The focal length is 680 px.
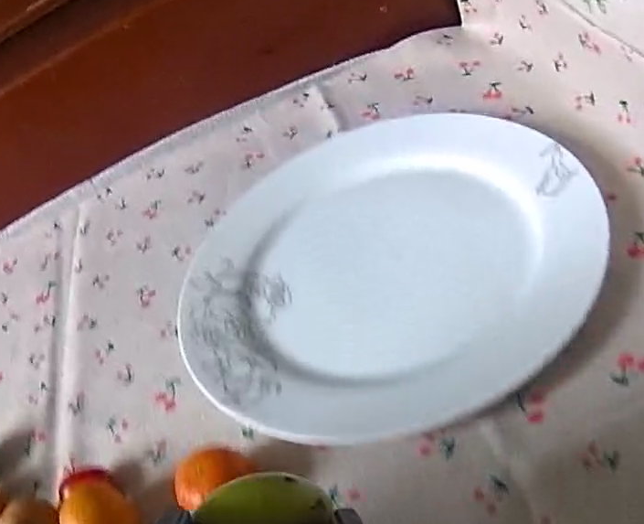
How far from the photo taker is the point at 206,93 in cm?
46.2

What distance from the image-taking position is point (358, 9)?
1.465 feet

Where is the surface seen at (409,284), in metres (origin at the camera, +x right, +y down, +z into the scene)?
(0.039, 0.010, 0.302)

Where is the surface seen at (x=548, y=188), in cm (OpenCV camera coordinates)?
(10.5, -3.6, 30.4)

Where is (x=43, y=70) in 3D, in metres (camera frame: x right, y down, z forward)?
(-0.181, -0.133, 0.416)

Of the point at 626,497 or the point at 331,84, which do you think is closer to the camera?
the point at 626,497

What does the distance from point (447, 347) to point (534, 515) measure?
0.271 ft

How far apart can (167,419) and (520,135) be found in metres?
0.22

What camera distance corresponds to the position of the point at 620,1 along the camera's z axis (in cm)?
27.6

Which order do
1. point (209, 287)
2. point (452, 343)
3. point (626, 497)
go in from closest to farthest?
1. point (626, 497)
2. point (452, 343)
3. point (209, 287)

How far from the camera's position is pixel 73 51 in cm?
41.5

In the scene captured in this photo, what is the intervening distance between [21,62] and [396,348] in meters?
0.31

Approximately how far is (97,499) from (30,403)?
4.83 inches

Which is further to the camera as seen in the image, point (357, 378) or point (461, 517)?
point (357, 378)

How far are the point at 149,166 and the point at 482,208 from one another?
253 mm

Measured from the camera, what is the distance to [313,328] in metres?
0.30

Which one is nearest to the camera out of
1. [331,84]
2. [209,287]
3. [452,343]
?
[452,343]

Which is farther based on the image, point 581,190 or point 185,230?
point 185,230

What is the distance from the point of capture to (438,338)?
0.27 m

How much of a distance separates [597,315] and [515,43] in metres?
0.22

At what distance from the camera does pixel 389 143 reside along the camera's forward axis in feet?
1.22

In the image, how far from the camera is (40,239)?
0.46m

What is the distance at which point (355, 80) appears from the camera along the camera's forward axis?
0.45 meters
